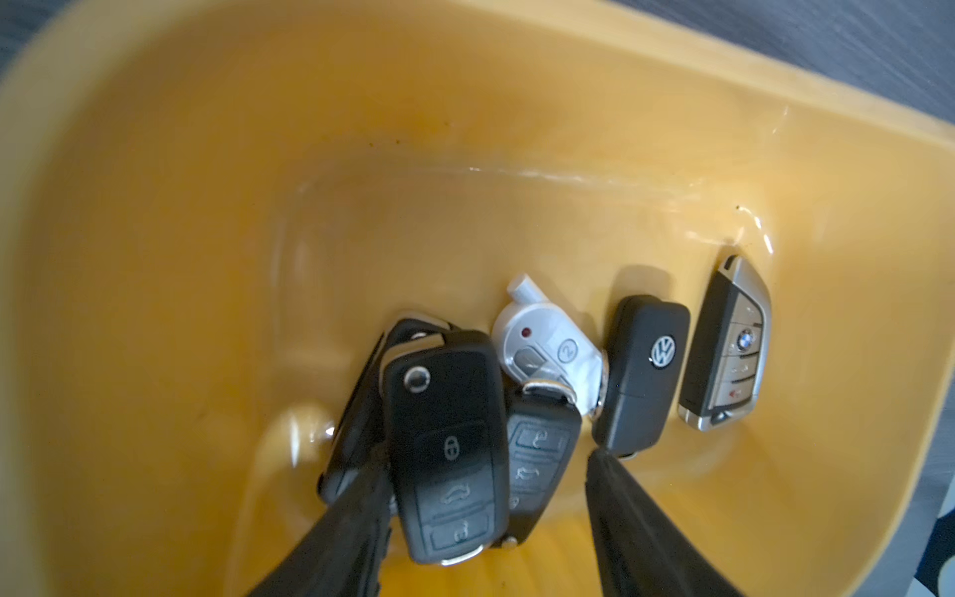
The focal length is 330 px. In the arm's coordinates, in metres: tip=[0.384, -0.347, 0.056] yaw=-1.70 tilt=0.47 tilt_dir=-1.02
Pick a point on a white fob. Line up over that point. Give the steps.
White fob: at (542, 346)
Going straight down, the gripper lands at: (485, 477)
Offset right in the image ≈ 0.027 m
Offset up in the image ≈ 0.029 m
Image right, in the arm's axes = (cos(yaw), sin(yaw)) = (cos(-1.70), sin(-1.70)) = (-0.129, -0.992)
Image up, in the arm's axes = (-sin(yaw), cos(yaw)) = (0.992, -0.129)
Move = offset right · image right + offset up · image up = 0.027 · (-0.129, -0.992) + 0.029 · (0.992, -0.129) = (0.025, -0.031) m
New position = tip + move = (0.384, -0.347) + (0.025, -0.031) = (0.409, -0.378) m
Distance to move = √(0.025² + (-0.031)²) = 0.040 m
Already lined up (within 0.02 m)? 0.040 ≥ 0.02, so no
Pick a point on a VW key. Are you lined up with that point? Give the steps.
VW key: at (645, 372)
Going straight down, the gripper lands at: (485, 477)
Offset right in the image ≈ 0.071 m
Offset up in the image ≈ 0.014 m
Image right, in the arm's axes = (cos(yaw), sin(yaw)) = (cos(-1.70), sin(-1.70)) = (-0.129, -0.992)
Image up, in the arm's axes = (-sin(yaw), cos(yaw)) = (0.992, -0.129)
Move = offset right · image right + offset up · image up = 0.071 · (-0.129, -0.992) + 0.014 · (0.992, -0.129) = (0.005, -0.072) m
New position = tip + move = (0.384, -0.347) + (0.005, -0.072) = (0.389, -0.419) m
Distance to move = √(0.005² + (-0.072)²) = 0.072 m
Lined up (within 0.02 m)? 0.072 ≥ 0.02, so no
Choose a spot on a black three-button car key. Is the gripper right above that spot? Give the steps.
Black three-button car key: at (449, 444)
Going straight down, the gripper lands at: (485, 477)
Offset right in the image ≈ -0.011 m
Offset up in the image ≈ 0.013 m
Image right, in the arm's axes = (cos(yaw), sin(yaw)) = (cos(-1.70), sin(-1.70)) = (-0.129, -0.992)
Image up, in the arm's axes = (-sin(yaw), cos(yaw)) = (0.992, -0.129)
Move = offset right · image right + offset up · image up = -0.011 · (-0.129, -0.992) + 0.013 · (0.992, -0.129) = (0.014, 0.009) m
New position = tip + move = (0.384, -0.347) + (0.014, 0.009) = (0.398, -0.338) m
Distance to move = √(0.014² + 0.009²) = 0.017 m
Lined up (within 0.02 m)? 0.017 < 0.02, so yes
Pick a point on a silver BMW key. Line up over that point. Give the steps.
Silver BMW key: at (729, 351)
Going straight down, the gripper lands at: (485, 477)
Offset right in the image ≈ 0.122 m
Offset up in the image ≈ 0.014 m
Image right, in the arm's axes = (cos(yaw), sin(yaw)) = (cos(-1.70), sin(-1.70)) = (-0.129, -0.992)
Image up, in the arm's axes = (-sin(yaw), cos(yaw)) = (0.992, -0.129)
Move = offset right · image right + offset up · image up = 0.122 · (-0.129, -0.992) + 0.014 · (0.992, -0.129) = (-0.002, -0.123) m
New position = tip + move = (0.384, -0.347) + (-0.002, -0.123) = (0.382, -0.470) m
Distance to move = √((-0.002)² + (-0.123)²) = 0.123 m
Already lined up (within 0.02 m)? 0.123 ≥ 0.02, so no
